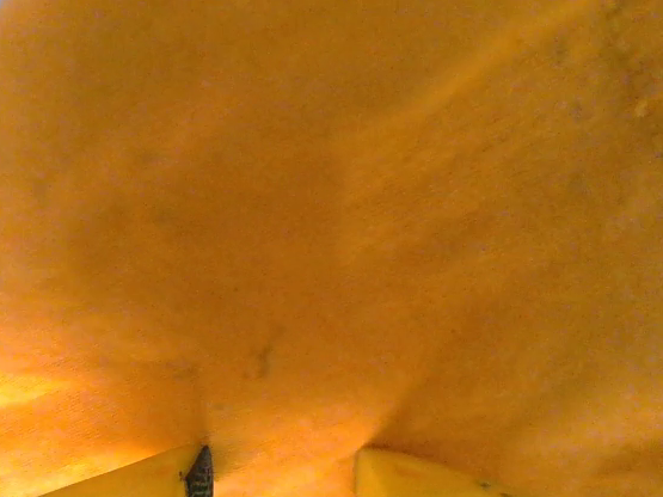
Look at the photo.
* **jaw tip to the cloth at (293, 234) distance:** 5 cm
